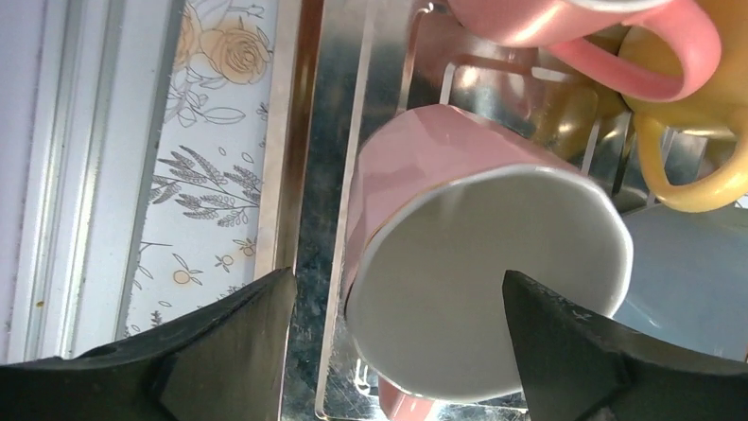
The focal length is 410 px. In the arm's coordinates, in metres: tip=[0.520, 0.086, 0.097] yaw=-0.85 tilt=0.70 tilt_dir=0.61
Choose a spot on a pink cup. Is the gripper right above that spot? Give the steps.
Pink cup: at (525, 22)
Where the gripper would land: (385, 235)
Offset right in the picture: about 0.044 m
Offset up in the picture: about 0.089 m
Picture right, in the arm's axes = (cos(yaw), sin(yaw)) = (cos(-0.85), sin(-0.85)) = (0.660, -0.751)
Picture up, in the arm's axes = (-sin(yaw), cos(yaw)) = (0.751, 0.660)
Move = offset right * picture right + offset up * picture up = 0.044 * (0.660, -0.751) + 0.089 * (0.751, 0.660) = (0.096, 0.026) m
New position = tip + move = (0.520, 0.086) + (0.096, 0.026) = (0.616, 0.112) m
Length of the move = sqrt(0.096^2 + 0.026^2) = 0.099 m
Lined up (within 0.02 m)? 0.099 >= 0.02, so no
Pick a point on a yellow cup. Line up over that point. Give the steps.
Yellow cup: at (744, 107)
Where the gripper would land: (385, 235)
Offset right in the picture: about 0.119 m
Offset up in the picture: about 0.062 m
Picture right, in the arm's axes = (cos(yaw), sin(yaw)) = (cos(-0.85), sin(-0.85)) = (0.660, -0.751)
Picture up, in the arm's axes = (-sin(yaw), cos(yaw)) = (0.751, 0.660)
Move = offset right * picture right + offset up * picture up = 0.119 * (0.660, -0.751) + 0.062 * (0.751, 0.660) = (0.125, -0.048) m
New position = tip + move = (0.520, 0.086) + (0.125, -0.048) = (0.645, 0.038) m
Length of the move = sqrt(0.125^2 + (-0.048)^2) = 0.134 m
Already lined up (within 0.02 m)? 0.134 >= 0.02, so no
